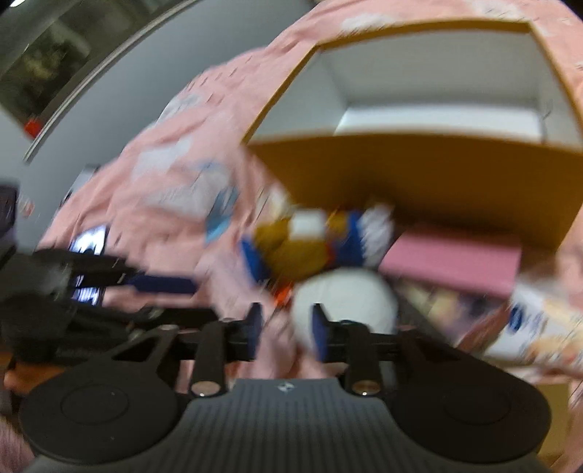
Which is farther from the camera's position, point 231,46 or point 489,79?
point 231,46

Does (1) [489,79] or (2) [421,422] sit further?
(1) [489,79]

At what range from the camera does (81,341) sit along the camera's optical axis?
93mm

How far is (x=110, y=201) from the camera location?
0.323m

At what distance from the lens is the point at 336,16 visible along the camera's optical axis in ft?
1.634

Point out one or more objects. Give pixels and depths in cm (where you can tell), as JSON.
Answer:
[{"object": "orange box", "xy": [418, 174], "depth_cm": 17.5}, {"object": "white printed packet", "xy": [539, 327]}]

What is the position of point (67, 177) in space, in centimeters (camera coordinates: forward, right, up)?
(99.4, -108.3, 33.4)

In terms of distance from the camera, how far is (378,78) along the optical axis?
0.318 meters

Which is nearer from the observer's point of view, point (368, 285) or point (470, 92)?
point (368, 285)

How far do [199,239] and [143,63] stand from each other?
1.352 m

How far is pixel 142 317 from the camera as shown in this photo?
0.432ft

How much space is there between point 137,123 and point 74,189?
0.566 metres

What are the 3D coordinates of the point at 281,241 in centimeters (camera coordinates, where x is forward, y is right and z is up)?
(20.3, -0.4, 0.3)

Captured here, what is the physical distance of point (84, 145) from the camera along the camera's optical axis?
100.6cm

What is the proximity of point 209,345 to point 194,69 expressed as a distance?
1640mm

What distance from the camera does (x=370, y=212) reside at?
21.3 centimetres

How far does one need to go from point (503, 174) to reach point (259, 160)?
0.219m

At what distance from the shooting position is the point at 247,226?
0.352 metres
